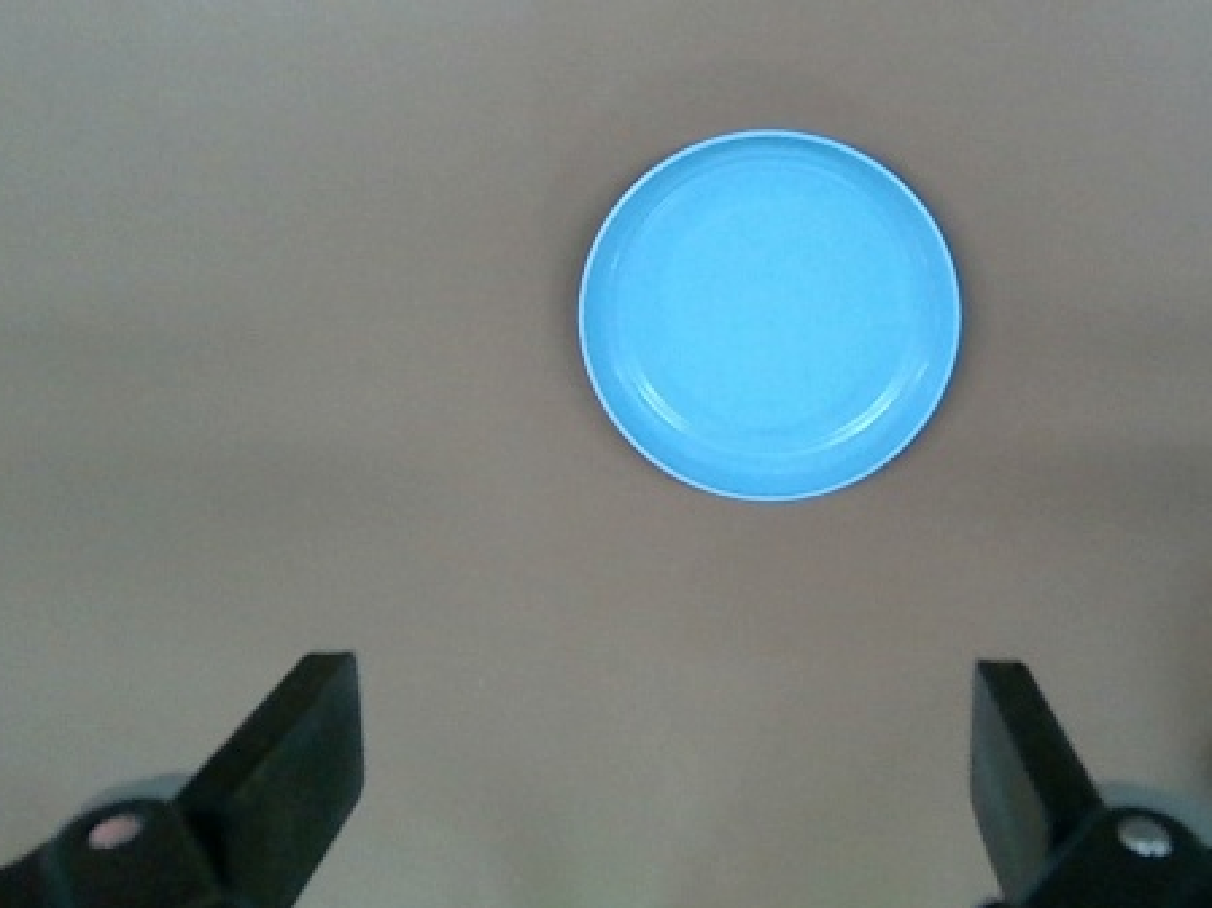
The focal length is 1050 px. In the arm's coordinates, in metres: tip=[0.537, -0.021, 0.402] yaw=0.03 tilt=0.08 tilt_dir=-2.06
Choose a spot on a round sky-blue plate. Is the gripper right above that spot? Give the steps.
Round sky-blue plate: pixel (766, 319)
Going straight down, the gripper lands at: (748, 276)
Error right in the picture ≈ 0.009 m
Error up in the picture ≈ -0.023 m
Picture right, in the arm's axes = (cos(yaw), sin(yaw)) = (cos(0.03), sin(0.03)) = (1.000, 0.030)
Picture up, in the arm's axes = (-sin(yaw), cos(yaw)) = (-0.030, 1.000)
Move = error right × picture right + error up × picture up = 0.009 × (1.000, 0.030) + (-0.023) × (-0.030, 1.000) = (0.010, -0.023) m
Target = tip + move = (0.537, -0.021) + (0.010, -0.023) = (0.547, -0.044) m
Length of the move = √(0.010² + (-0.023)²) = 0.025 m
Lined up (within 0.02 m)? 0.025 ≥ 0.02, so no
